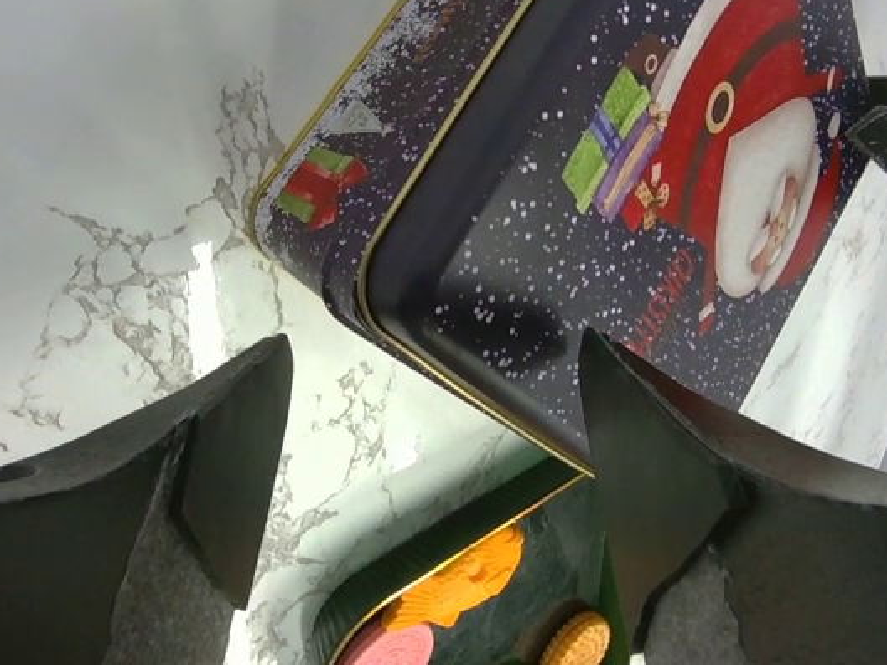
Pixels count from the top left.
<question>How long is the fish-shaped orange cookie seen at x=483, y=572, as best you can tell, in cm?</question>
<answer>Roughly 5.8 cm.</answer>
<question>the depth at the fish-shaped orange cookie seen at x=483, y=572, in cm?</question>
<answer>Looks like 25.7 cm.</answer>
